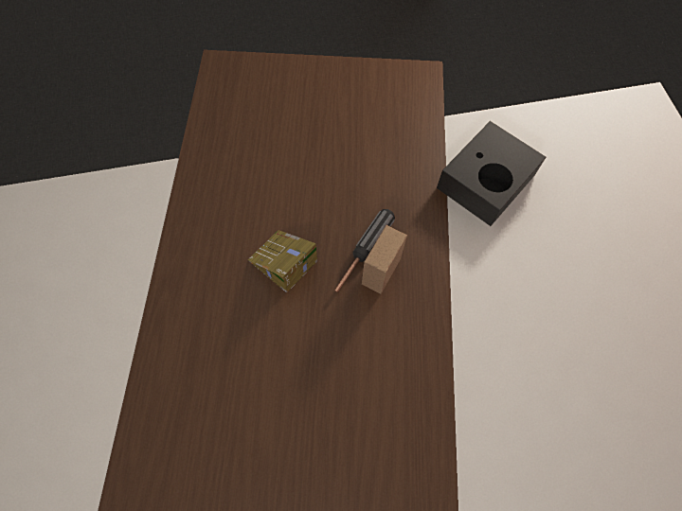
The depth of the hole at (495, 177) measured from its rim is 2.9cm.
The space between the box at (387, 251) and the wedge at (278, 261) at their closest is 5.1cm.
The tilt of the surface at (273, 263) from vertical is 53 deg.
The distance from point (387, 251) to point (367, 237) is 5.3cm.
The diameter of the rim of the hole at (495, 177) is 3.6cm.
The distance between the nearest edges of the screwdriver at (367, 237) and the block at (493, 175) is 6.2cm.
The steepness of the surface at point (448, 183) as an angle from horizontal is 90 deg.
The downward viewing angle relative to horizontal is 65 deg.
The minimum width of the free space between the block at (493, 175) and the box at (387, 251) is 9.3cm.
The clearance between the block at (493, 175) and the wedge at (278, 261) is 15.5cm.
